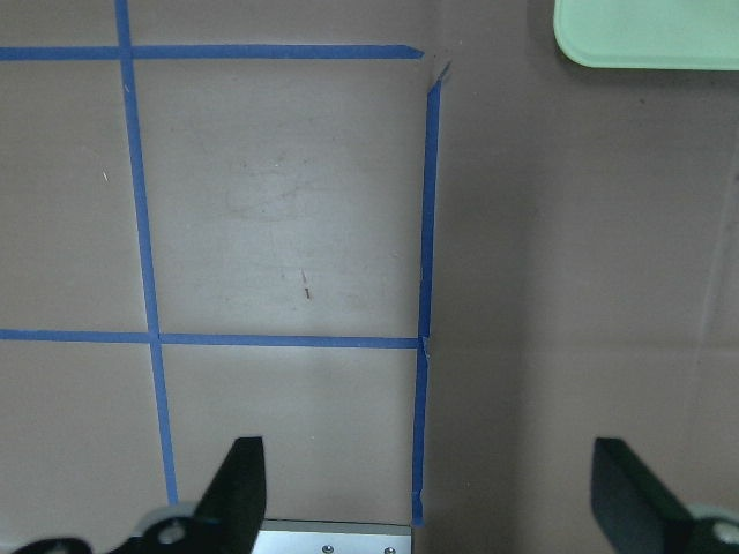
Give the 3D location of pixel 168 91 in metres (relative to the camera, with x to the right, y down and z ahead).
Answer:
(-0.167, -0.147, 0.426)

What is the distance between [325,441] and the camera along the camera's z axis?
1.675ft

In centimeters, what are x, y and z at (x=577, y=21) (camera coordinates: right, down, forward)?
(14.8, -19.1, 40.1)

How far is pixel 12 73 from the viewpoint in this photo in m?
0.425

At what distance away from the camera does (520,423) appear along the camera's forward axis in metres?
0.498

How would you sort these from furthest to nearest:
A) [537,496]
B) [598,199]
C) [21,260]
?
[537,496] > [21,260] > [598,199]

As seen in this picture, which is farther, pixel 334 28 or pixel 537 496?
pixel 537 496

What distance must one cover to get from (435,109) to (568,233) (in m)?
0.150

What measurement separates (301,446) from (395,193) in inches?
10.05

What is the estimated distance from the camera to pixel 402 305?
47.0 centimetres

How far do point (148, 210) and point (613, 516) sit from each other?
0.429 meters

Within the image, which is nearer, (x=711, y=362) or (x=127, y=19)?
(x=127, y=19)

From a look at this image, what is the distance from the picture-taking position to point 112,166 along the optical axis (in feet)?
1.459

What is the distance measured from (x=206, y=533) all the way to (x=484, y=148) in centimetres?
38.4

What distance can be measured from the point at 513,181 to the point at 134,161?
0.311m

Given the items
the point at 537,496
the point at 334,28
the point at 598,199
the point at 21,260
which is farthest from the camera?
the point at 537,496

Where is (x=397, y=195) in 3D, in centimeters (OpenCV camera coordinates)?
(1.5, -6.7, 44.4)

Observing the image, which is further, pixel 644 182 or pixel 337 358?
pixel 337 358

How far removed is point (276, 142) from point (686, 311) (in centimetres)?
37.4

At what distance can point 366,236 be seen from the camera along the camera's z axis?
0.454 meters

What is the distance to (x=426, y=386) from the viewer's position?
1.610 ft

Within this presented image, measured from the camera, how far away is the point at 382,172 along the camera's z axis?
43.9 cm

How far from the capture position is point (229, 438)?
1.685 feet
